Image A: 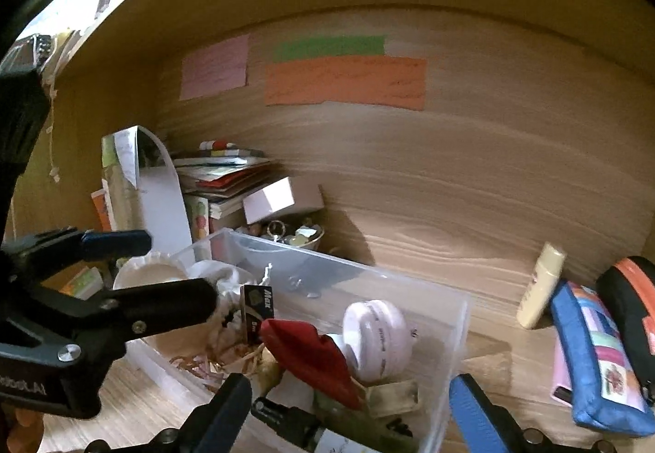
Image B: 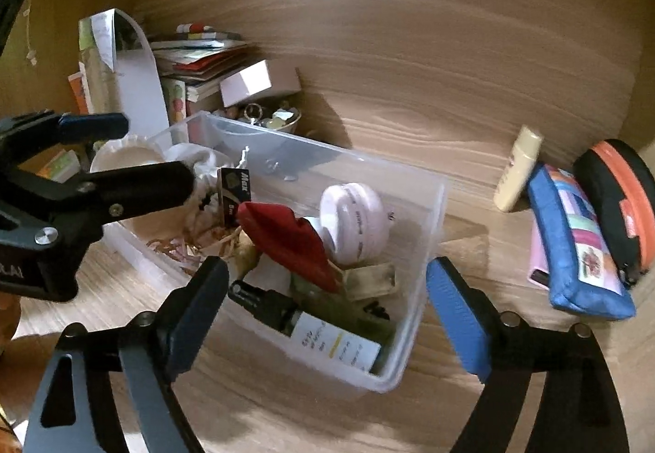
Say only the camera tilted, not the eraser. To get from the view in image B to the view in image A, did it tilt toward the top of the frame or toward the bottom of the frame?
toward the top of the frame
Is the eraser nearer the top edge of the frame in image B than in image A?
yes
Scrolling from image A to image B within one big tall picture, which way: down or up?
down
